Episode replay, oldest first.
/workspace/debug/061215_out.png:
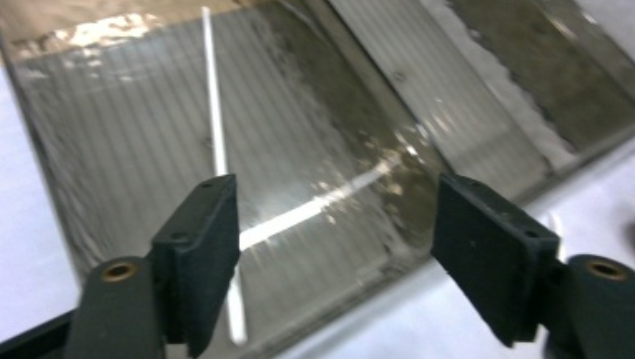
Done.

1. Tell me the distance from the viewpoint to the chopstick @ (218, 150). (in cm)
~23.5 centimetres
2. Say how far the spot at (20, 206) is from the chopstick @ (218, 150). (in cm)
~11.6 centimetres
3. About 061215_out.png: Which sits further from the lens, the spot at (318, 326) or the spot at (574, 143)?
The spot at (574, 143)
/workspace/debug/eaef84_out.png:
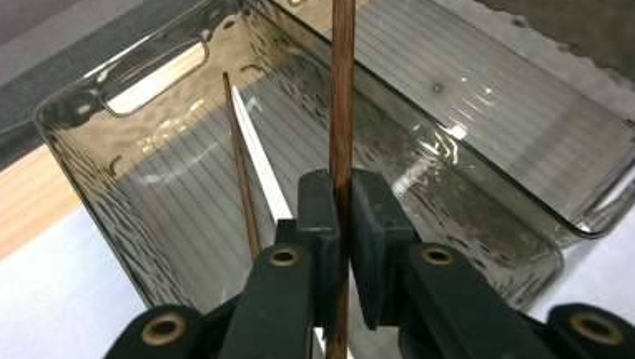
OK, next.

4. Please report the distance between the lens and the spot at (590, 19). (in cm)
~24.4 centimetres
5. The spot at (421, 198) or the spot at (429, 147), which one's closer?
The spot at (429, 147)
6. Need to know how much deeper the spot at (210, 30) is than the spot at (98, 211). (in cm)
~7.5 centimetres
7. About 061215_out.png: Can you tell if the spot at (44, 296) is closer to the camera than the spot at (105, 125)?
Yes
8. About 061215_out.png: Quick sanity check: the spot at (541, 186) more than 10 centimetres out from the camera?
Yes
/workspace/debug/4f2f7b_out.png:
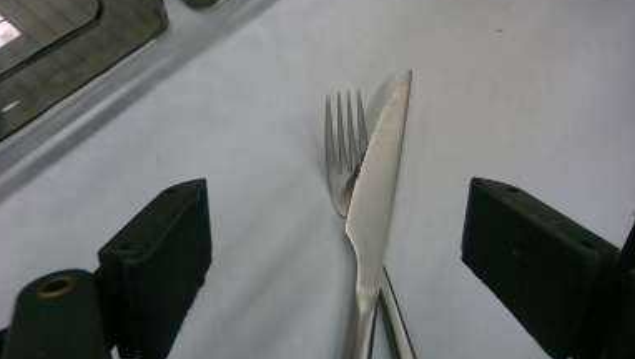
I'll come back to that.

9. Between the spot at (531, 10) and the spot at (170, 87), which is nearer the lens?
The spot at (170, 87)
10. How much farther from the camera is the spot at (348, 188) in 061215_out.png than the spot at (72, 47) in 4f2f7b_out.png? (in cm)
9.4 centimetres
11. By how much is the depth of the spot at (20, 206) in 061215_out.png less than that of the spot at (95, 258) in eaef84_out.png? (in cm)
4.9 centimetres
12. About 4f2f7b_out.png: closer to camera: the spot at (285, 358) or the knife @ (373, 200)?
The spot at (285, 358)
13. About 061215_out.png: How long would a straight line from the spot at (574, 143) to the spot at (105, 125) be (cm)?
~35.6 centimetres
